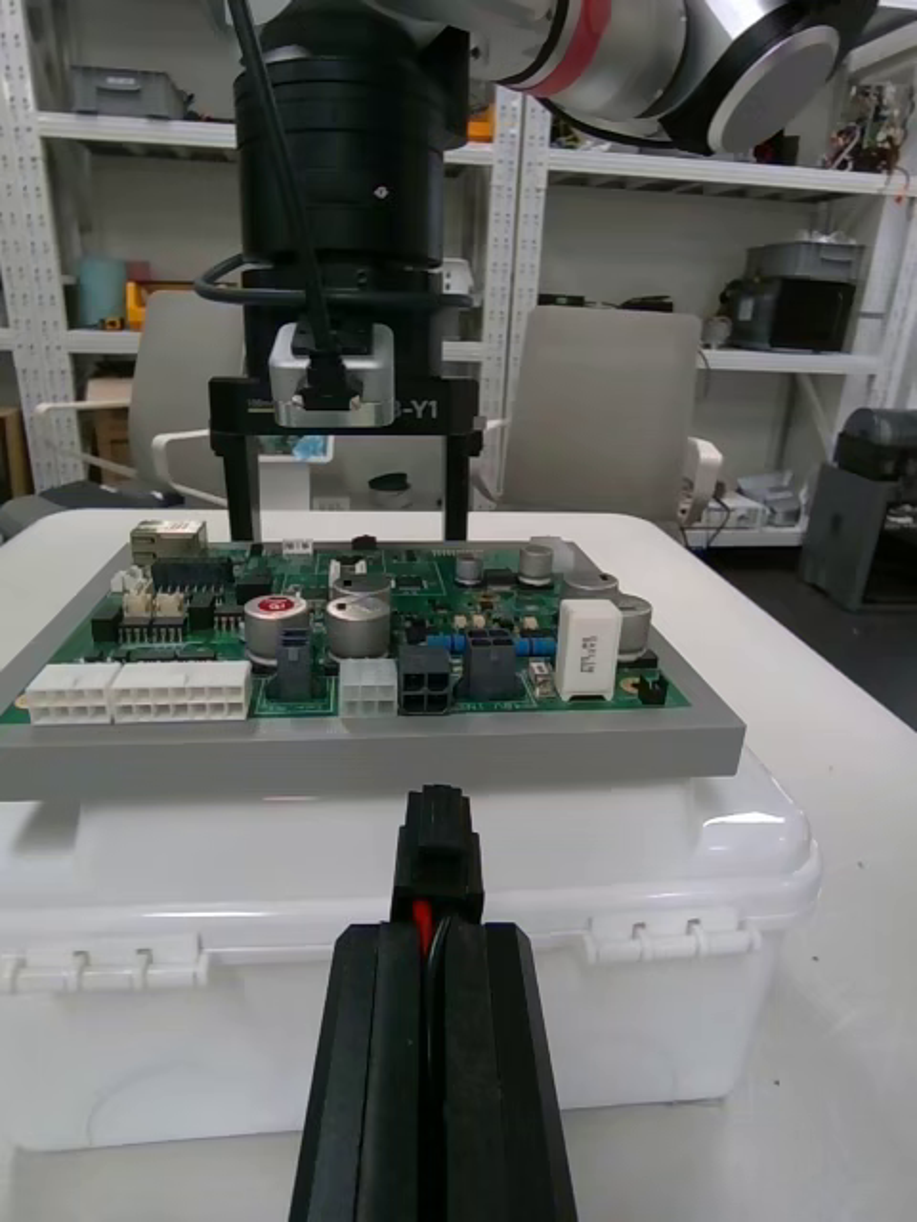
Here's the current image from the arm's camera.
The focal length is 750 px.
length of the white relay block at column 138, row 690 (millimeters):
32
